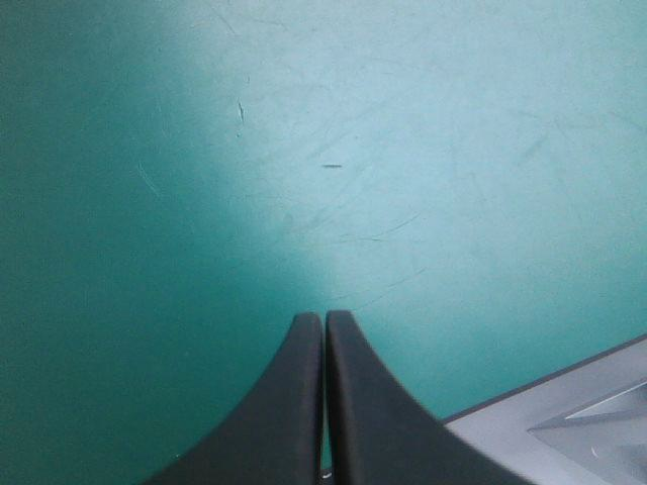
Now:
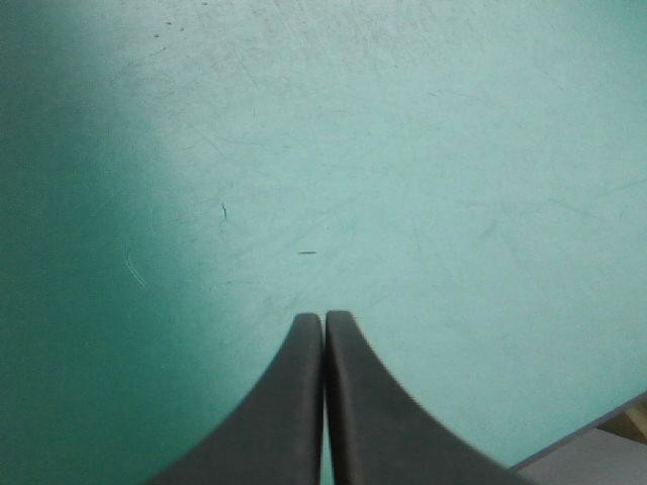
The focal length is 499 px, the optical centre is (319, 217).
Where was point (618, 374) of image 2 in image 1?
[636, 308]
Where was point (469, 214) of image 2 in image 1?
[516, 127]
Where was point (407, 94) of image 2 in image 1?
out of view
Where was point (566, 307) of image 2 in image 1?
[600, 237]
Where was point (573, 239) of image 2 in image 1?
[626, 162]
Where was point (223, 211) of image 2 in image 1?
[240, 111]
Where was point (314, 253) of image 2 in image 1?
[340, 166]
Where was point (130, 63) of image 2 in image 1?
out of view
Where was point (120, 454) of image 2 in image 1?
[147, 360]
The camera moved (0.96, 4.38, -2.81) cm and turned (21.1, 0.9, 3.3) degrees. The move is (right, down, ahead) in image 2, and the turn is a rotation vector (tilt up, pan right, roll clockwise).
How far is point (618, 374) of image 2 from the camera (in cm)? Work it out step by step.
Same point in image 1: (636, 308)
Lens distortion: small
Without the rotation = (636, 308) rotated by (-21.1, -0.9, -3.3) degrees = (680, 497)
Disparity in y = 497 − 374 = 123 px
Pixels from centre = 497 − 217 = 280 px
Depth = (focal length × move down − pixels from centre × move ahead) ÷ disparity = (499 × 4.38 − 280 × (-2.81)) ÷ 123 = (2185.62 − (-786.8)) ÷ 123 = 2972.42 ÷ 123 = 24.2 cm
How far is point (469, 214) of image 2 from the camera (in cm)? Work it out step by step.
Same point in image 1: (516, 127)
Lens distortion: small
Without the rotation = (516, 127) rotated by (-21.1, -0.9, -3.3) degrees = (506, 302)
Disparity in y = 302 − 214 = 88 px
Pixels from centre = 302 − 217 = 85 px
Depth = (focal length × move down − pixels from centre × move ahead) ÷ disparity = (499 × 4.38 − 85 × (-2.81)) ÷ 88 = (2185.62 − (-238.85)) ÷ 88 = 2424.47 ÷ 88 = 27.6 cm
